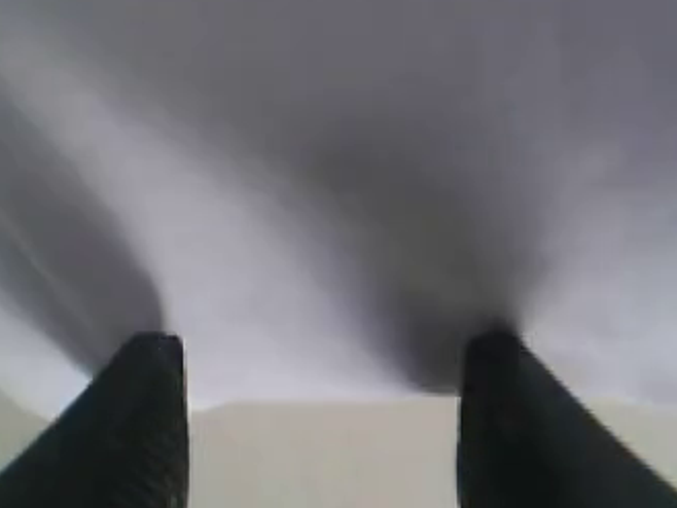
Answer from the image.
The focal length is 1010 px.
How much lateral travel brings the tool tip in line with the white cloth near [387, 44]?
Right 0.010 metres
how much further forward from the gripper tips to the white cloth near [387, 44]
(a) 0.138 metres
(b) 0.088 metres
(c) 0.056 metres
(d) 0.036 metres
d
